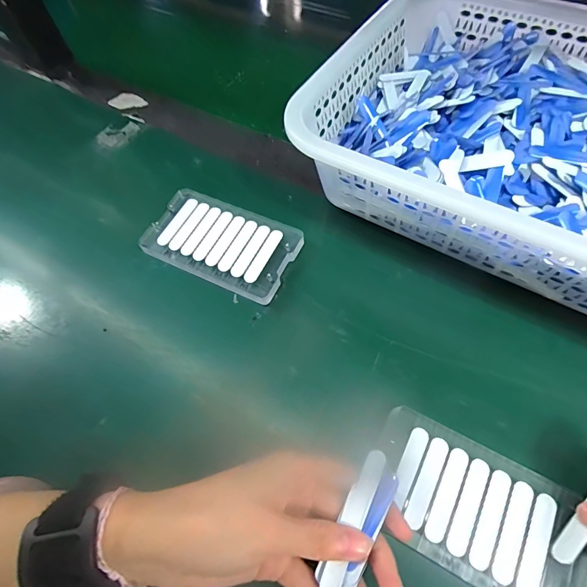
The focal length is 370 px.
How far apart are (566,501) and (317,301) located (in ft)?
0.617

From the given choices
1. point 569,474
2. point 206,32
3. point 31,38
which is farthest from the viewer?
point 206,32

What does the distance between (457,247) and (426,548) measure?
7.38 inches

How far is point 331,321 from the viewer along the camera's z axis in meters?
0.273

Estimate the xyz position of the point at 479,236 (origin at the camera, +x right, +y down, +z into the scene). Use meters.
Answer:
(0.120, -0.037, 0.238)

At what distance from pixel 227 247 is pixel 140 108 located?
0.234 metres

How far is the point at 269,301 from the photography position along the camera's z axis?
0.284 m

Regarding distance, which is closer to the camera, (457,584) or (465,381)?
(457,584)

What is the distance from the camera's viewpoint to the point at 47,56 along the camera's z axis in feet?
1.474

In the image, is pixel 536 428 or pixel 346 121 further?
pixel 346 121

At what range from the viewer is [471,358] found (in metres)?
0.260

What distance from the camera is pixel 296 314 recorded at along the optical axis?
275mm

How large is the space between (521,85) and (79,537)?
0.422m

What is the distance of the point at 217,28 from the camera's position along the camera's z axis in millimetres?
1197

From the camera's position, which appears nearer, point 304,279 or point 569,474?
point 569,474

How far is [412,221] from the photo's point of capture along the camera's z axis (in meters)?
0.264

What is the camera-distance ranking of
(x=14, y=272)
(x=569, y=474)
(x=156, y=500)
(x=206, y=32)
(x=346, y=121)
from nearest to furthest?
(x=156, y=500)
(x=569, y=474)
(x=346, y=121)
(x=14, y=272)
(x=206, y=32)

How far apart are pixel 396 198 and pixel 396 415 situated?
143 millimetres

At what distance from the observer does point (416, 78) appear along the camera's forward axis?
0.337 metres

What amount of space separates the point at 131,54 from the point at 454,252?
114.4 centimetres

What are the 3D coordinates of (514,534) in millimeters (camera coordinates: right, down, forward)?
(118, 128, 196)

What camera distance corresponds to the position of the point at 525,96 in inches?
11.74

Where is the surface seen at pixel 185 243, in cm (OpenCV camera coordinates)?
(-8.9, -4.1, 30.4)
